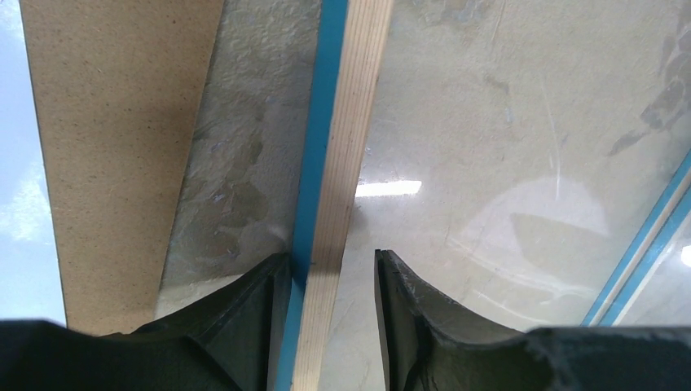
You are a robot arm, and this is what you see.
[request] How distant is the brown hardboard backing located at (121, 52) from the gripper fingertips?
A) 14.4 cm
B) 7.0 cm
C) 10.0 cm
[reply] C
